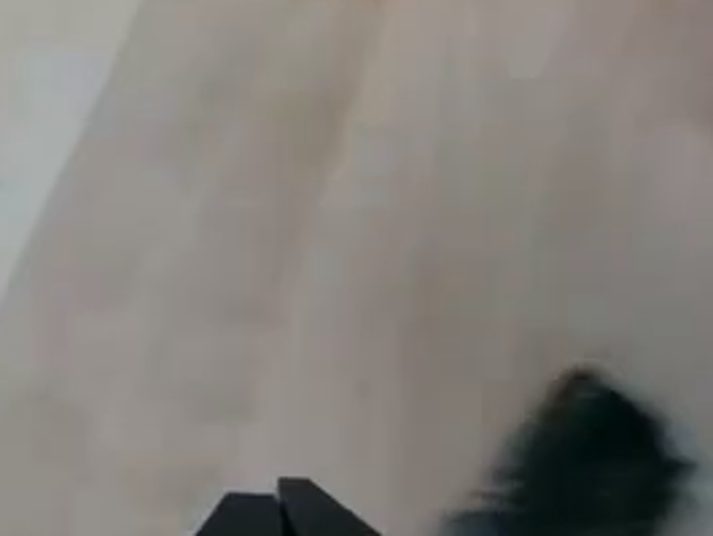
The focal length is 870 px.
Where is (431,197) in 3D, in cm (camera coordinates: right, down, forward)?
(1.3, -1.3, 17.4)

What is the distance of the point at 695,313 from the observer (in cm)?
18.0

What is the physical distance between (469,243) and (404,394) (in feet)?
0.11

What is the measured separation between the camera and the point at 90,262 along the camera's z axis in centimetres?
14.5

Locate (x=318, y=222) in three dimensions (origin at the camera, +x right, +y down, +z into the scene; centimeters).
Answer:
(-0.8, -0.8, 16.3)

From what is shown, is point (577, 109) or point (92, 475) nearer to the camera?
point (92, 475)

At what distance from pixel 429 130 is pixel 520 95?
0.02 metres

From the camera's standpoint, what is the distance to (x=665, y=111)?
0.20m

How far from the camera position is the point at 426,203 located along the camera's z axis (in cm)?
17.3

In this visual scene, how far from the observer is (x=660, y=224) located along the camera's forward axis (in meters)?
0.19

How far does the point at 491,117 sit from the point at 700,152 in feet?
0.15

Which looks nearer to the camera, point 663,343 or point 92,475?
point 92,475

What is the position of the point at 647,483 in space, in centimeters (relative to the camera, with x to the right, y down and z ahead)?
(4.9, 3.7, 15.8)

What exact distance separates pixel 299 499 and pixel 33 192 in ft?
0.27

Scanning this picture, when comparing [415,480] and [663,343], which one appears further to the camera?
[663,343]

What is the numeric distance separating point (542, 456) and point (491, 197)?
2.04 inches

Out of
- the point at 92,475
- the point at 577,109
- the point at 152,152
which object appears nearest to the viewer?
the point at 92,475

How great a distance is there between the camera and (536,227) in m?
0.18

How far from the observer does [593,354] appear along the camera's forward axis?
0.17 metres

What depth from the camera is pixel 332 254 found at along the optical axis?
161 millimetres

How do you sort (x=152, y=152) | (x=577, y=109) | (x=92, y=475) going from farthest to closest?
1. (x=577, y=109)
2. (x=152, y=152)
3. (x=92, y=475)

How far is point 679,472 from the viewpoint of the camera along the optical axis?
16.2 cm

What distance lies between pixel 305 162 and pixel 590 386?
2.59 inches
